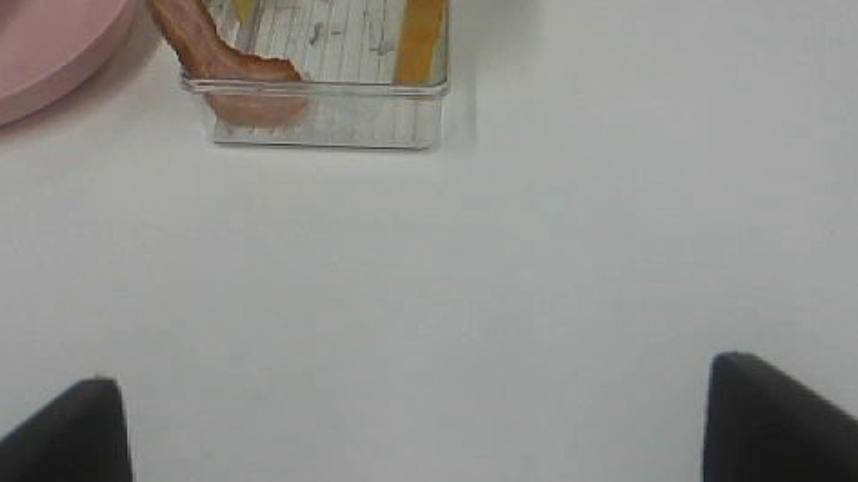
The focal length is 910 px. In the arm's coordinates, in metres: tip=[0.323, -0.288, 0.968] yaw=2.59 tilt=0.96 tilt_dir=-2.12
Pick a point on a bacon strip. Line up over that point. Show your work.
Bacon strip: at (179, 11)
Going straight down, the gripper lands: below the picture
Gap right in the picture ≈ -0.101 m
Gap up in the picture ≈ 0.276 m
Picture right, in the arm's axes = (cos(yaw), sin(yaw)) = (cos(2.59), sin(2.59)) = (-0.852, 0.524)
Picture up, in the arm's axes = (-sin(yaw), cos(yaw)) = (-0.524, -0.852)
Move = gap right × picture right + gap up × picture up = -0.101 × (-0.852, 0.524) + 0.276 × (-0.524, -0.852) = (-0.059, -0.288) m
Goal = tip + move = (0.323, -0.288) + (-0.059, -0.288) = (0.264, -0.576) m
Length of the move = √((-0.059)² + (-0.288)²) = 0.294 m
Lined up before moving (within 0.02 m)? 0.294 ≥ 0.02, so no
